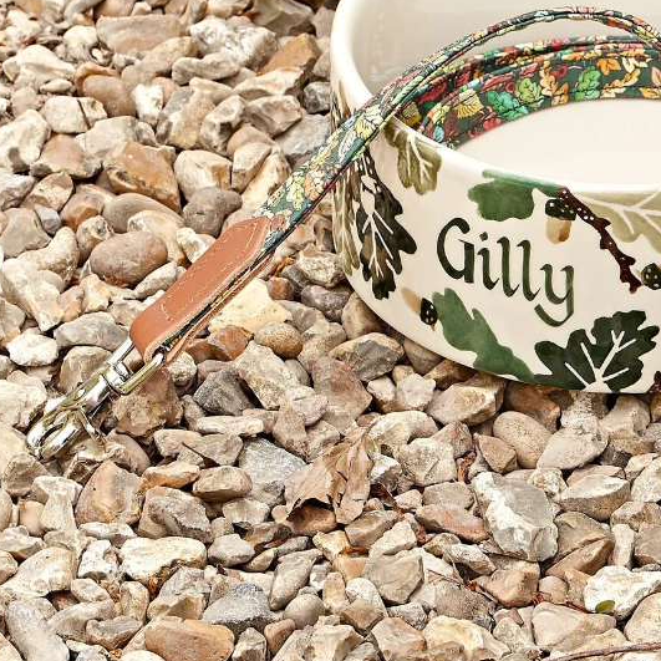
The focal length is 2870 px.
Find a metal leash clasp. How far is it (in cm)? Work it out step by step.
Location: (90, 401)
Opposite edges: (30, 451), (164, 350)
Size in pixels = sqrt((164 - 30)**2 + (451 - 350)**2) = 168 px
Actual size ~ 5.6 cm
Depth = focal length * actual size / size in pixels = 2870 * 5.6 / 168 = 95.7 cm
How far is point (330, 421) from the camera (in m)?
0.995
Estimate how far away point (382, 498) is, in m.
0.966
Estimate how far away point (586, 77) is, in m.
1.146
